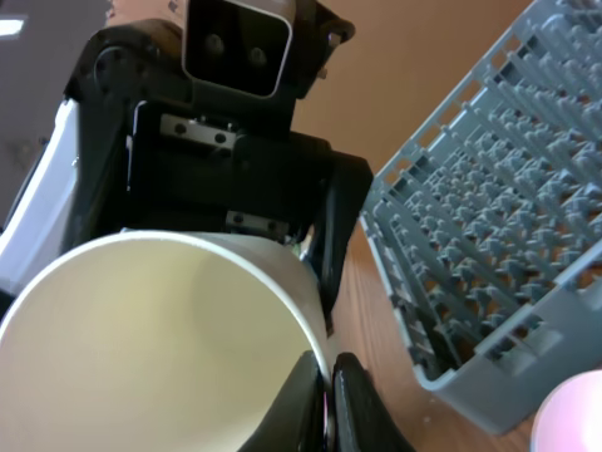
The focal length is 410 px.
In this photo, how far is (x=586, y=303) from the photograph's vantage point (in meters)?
0.34

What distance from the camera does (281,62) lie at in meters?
0.17

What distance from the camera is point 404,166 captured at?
77.7 centimetres

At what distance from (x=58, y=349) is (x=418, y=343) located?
417 mm

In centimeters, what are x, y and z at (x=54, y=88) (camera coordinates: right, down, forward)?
(-188.1, -105.4, 322.1)

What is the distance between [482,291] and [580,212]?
0.15 m

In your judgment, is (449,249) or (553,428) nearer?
(553,428)

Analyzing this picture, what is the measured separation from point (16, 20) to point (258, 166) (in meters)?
3.23

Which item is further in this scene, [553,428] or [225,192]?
[553,428]

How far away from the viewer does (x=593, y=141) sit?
1.634 ft

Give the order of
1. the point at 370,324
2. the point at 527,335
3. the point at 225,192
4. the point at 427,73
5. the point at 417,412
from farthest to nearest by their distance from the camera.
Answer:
1. the point at 427,73
2. the point at 370,324
3. the point at 417,412
4. the point at 527,335
5. the point at 225,192

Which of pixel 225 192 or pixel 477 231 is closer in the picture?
pixel 225 192

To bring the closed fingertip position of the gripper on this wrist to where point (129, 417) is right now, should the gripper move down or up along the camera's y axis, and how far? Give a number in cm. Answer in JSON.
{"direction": "down", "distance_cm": 1.9}

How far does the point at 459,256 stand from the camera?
23.03 inches

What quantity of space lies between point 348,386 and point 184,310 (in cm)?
8.3

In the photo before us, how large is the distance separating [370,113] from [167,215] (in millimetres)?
725

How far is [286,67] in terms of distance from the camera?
17.6cm

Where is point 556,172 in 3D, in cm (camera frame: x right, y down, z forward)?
(34.5, -7.2, 52.4)

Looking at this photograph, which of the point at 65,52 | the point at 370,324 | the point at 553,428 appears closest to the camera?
the point at 553,428

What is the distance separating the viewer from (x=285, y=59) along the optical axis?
0.569 feet

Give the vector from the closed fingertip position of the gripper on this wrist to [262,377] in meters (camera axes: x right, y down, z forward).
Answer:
(-0.019, 0.018, 0.046)

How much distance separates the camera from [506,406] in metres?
0.39

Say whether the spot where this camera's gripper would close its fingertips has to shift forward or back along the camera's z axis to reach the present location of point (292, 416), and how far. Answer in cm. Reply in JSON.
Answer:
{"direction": "back", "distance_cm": 3.1}

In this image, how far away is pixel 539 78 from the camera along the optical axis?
2.111 feet

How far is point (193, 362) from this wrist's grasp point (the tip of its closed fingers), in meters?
0.06

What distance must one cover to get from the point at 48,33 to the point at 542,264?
364.4 centimetres

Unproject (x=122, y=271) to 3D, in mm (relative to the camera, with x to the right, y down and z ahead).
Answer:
(-49, 13, 117)
